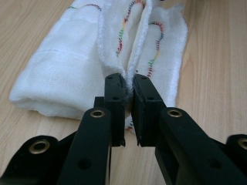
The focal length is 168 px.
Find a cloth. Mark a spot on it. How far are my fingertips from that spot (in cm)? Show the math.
Where the fingertips would meet: pixel (129, 95), depth ≈ 11.2 cm
Cloth: pixel (66, 69), depth ≈ 13.9 cm
Ahead = object depth − fingertip depth = 13.9 − 11.2 = 2.7 cm
Right of the fingertips ≈ -4.9 cm
Down from the fingertips ≈ -2.1 cm
Straight-line distance = √(ahead² + right² + down²) = √(2.7² + (-4.9)² + (-2.1)²) = 6.0 cm
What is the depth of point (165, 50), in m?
0.175
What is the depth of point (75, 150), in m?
0.055
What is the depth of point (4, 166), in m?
0.131
